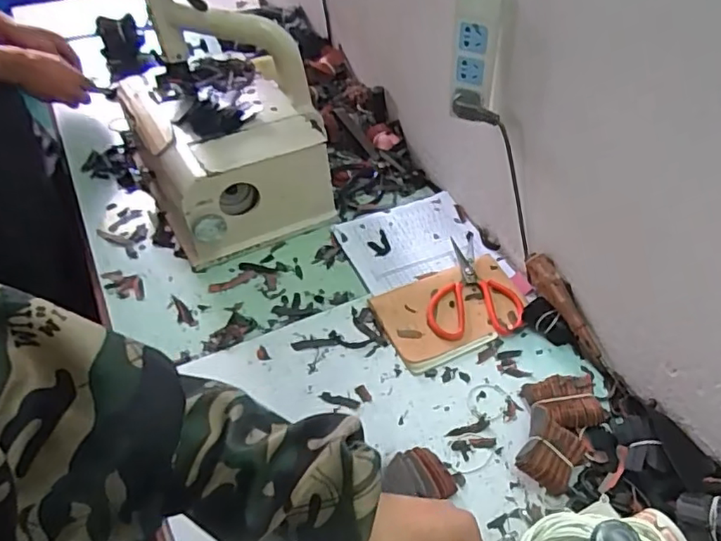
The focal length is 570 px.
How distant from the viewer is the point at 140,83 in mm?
1010

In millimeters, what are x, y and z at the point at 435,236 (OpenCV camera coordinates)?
(126, -54, 909)

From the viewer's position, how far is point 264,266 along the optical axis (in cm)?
89.4

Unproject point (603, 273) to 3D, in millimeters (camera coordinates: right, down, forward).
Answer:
(301, 3, 658)

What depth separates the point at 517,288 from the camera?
0.794m

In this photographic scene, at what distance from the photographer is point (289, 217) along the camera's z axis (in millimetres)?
920

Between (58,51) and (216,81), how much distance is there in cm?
35.8

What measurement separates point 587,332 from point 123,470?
1.811 ft

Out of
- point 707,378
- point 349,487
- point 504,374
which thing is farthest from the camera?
point 504,374

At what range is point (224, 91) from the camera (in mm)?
973

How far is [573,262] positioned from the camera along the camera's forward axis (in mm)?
699

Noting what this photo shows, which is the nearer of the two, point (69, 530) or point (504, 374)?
point (69, 530)

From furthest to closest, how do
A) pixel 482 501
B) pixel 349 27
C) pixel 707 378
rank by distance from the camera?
pixel 349 27 → pixel 482 501 → pixel 707 378

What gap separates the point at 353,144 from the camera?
1.106m

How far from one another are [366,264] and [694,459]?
0.521 m

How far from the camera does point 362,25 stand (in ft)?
3.905

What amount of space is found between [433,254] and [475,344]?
0.181 metres

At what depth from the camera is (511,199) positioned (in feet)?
2.682

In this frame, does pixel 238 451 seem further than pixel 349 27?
No

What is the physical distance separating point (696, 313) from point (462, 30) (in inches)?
16.46

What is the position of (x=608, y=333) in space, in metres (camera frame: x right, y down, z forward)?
(0.317, 0.080, 0.677)

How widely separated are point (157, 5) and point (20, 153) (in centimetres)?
40.5
